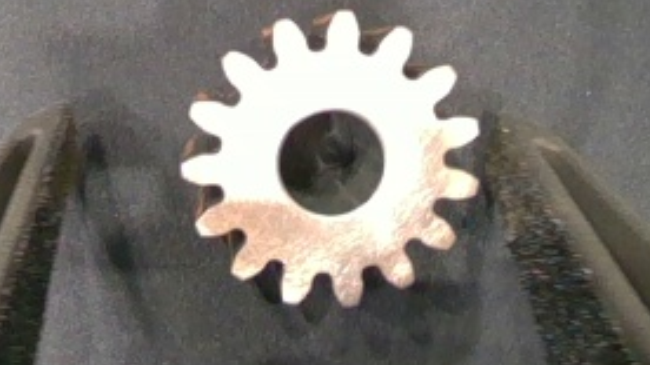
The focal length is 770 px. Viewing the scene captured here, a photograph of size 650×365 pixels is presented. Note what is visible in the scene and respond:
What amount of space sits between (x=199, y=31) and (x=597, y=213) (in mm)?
67

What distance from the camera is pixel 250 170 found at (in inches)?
4.46

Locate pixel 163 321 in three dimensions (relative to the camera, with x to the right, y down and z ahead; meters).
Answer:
(-0.029, 0.025, 0.135)

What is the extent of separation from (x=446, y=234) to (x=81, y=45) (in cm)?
6.7

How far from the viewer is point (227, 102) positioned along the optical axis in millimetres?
120

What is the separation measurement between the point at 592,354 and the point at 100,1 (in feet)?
0.29

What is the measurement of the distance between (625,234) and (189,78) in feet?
0.23

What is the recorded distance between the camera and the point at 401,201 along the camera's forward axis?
11.7cm

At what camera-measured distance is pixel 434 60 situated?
13.4cm

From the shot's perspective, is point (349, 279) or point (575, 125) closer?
point (349, 279)

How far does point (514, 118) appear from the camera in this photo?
0.14 meters

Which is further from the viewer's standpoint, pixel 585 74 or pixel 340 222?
pixel 585 74

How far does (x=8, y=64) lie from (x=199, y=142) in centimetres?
3.5

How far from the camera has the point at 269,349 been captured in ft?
0.46

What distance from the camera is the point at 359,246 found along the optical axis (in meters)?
0.12

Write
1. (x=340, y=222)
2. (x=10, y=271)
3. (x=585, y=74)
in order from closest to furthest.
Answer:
(x=10, y=271) → (x=340, y=222) → (x=585, y=74)

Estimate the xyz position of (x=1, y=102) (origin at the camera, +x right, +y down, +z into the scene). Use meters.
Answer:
(-0.055, -0.014, 0.123)

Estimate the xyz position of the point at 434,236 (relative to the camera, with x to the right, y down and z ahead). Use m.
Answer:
(0.016, 0.008, 0.119)

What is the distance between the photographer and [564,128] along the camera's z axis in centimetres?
14.0

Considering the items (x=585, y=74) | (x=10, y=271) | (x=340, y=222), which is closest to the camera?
(x=10, y=271)

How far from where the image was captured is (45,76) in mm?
124

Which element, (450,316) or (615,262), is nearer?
(615,262)
